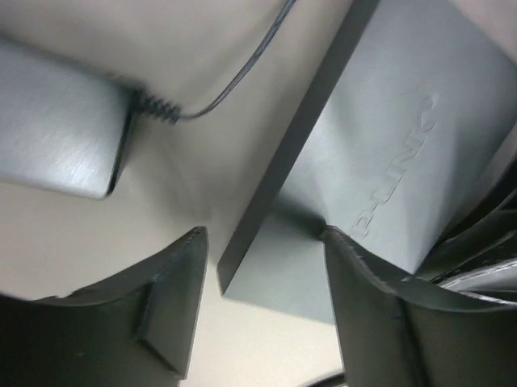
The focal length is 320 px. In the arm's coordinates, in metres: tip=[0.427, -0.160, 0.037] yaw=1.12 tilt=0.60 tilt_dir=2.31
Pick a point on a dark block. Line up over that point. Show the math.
Dark block: at (56, 133)
Spot straight below the gripper: (264, 234)
Gap right in the picture: about -0.074 m
Gap up in the picture: about 0.052 m
Picture right, in the arm's axes = (cos(yaw), sin(yaw)) = (cos(1.12), sin(1.12)) = (0.436, 0.900)
Picture up, in the arm's axes = (-sin(yaw), cos(yaw)) = (-0.900, 0.436)
Move = gap right * picture right + gap up * picture up = -0.074 * (0.436, 0.900) + 0.052 * (-0.900, 0.436) = (-0.079, -0.044) m
New position = tip + move = (0.427, -0.160) + (-0.079, -0.044) = (0.348, -0.204) m
Distance to move = sqrt((-0.079)^2 + (-0.044)^2) = 0.090 m
Lined up before the move (within 0.02 m)? 0.090 >= 0.02, so no
